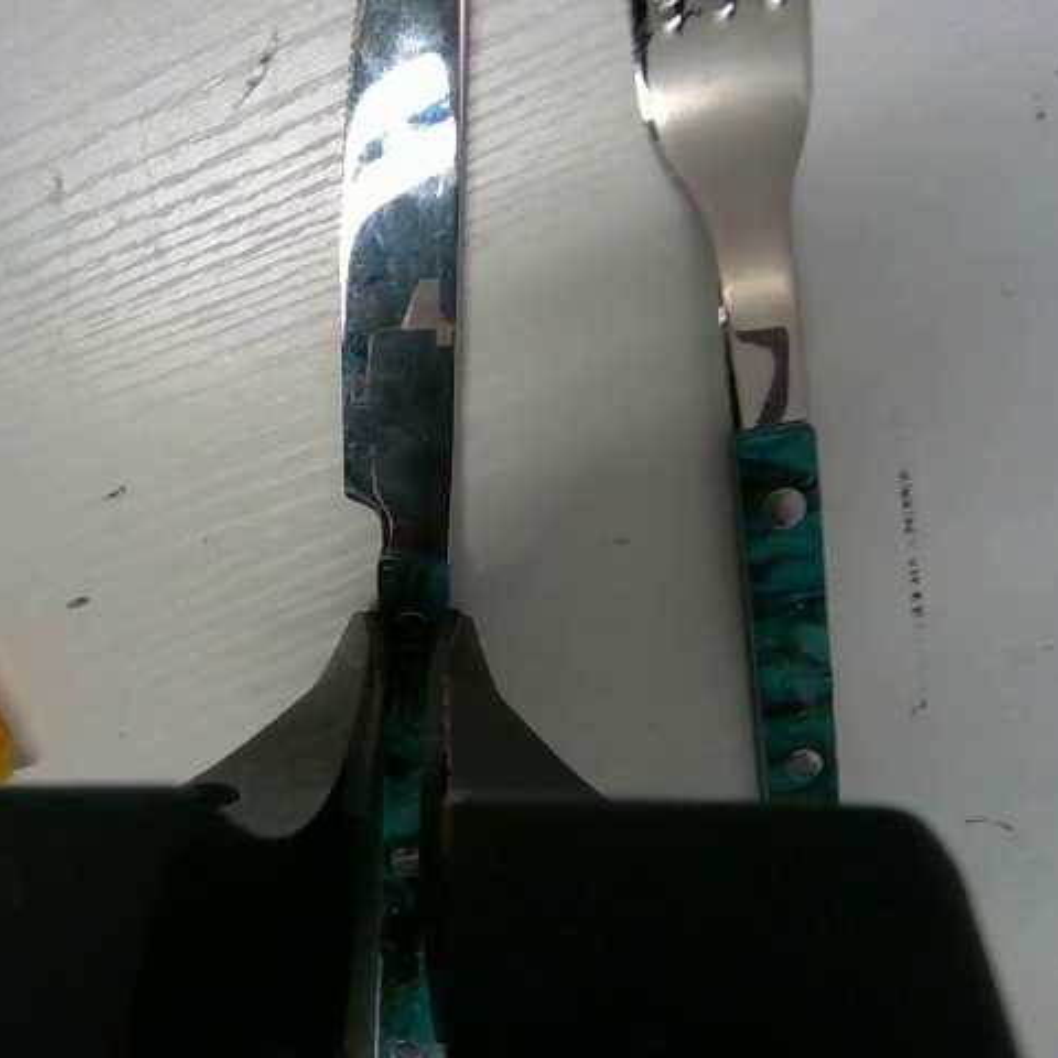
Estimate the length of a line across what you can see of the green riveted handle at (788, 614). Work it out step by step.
Actual span: about 1.2 cm
Endpoints: (748, 618), (825, 612)
Apparent span = sqrt((825 - 748)^2 + (618 - 612)^2) = 77 px
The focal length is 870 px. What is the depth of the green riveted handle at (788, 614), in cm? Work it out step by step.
Depth = focal length * actual span / apparent span = 870 * 1.2 / 77 = 13.6 cm
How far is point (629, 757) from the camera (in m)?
0.157
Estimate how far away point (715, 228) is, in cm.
12.6
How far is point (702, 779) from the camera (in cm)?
15.7
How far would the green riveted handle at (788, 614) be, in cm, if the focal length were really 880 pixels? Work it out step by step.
Depth = focal length * actual span / apparent span = 880 * 1.2 / 77 = 13.7 cm
